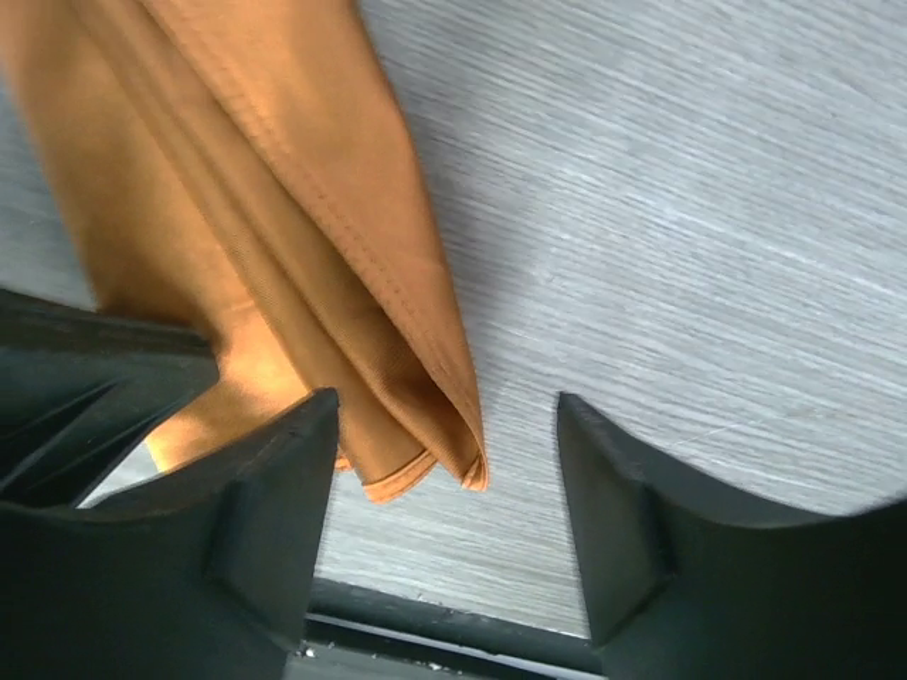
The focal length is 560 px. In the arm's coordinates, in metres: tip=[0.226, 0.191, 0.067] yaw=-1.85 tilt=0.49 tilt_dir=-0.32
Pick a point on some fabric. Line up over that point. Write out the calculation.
Fabric: pixel (224, 145)
Going straight down, the gripper lands at: (445, 372)
Error right in the image: about -0.060 m
Error up in the image: about 0.065 m
Image right, in the arm's axes = (cos(yaw), sin(yaw)) = (cos(-1.85), sin(-1.85)) = (-0.276, -0.961)
Image up, in the arm's axes = (-sin(yaw), cos(yaw)) = (0.961, -0.276)
Move = error right * image right + error up * image up = -0.060 * (-0.276, -0.961) + 0.065 * (0.961, -0.276) = (0.079, 0.040) m
Goal = tip + move = (0.226, 0.191) + (0.079, 0.040) = (0.305, 0.231) m
Distance to move = sqrt(0.079^2 + 0.040^2) = 0.089 m
Lined up before moving (within 0.02 m)? 0.089 >= 0.02, so no
